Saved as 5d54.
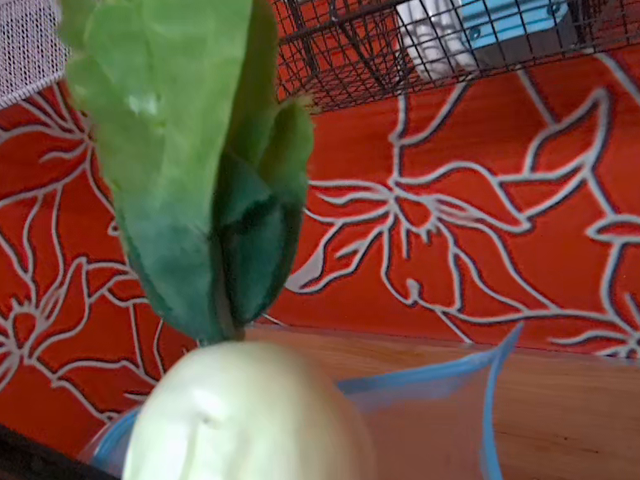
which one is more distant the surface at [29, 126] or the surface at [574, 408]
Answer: I think the surface at [29, 126].
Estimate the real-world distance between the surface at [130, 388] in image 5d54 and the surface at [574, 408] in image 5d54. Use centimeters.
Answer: About 50 cm.
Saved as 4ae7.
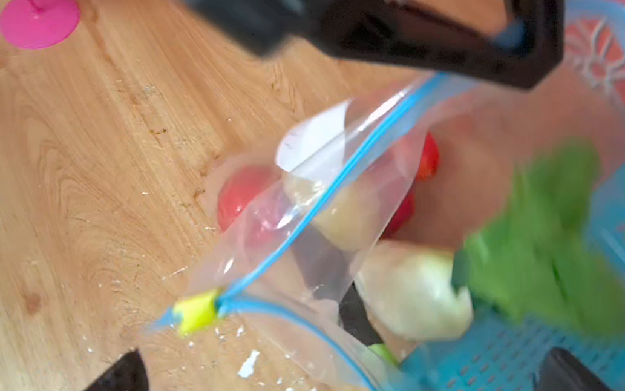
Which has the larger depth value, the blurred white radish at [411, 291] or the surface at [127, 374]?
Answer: The blurred white radish at [411, 291] is the more distant one.
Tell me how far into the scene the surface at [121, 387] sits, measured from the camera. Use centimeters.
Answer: Looks like 9 cm.
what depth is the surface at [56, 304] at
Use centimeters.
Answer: Close to 35 cm.
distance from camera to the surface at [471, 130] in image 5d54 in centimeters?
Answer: About 50 cm.
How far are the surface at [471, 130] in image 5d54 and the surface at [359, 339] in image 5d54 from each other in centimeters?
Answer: Straight line: 25 cm.
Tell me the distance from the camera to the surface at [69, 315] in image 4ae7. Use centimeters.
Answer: It's 35 cm away.
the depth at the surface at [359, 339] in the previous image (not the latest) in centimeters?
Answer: It's about 64 cm away.
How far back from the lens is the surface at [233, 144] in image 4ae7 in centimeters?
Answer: 41 cm.
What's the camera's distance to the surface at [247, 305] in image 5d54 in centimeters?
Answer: Approximately 10 cm.
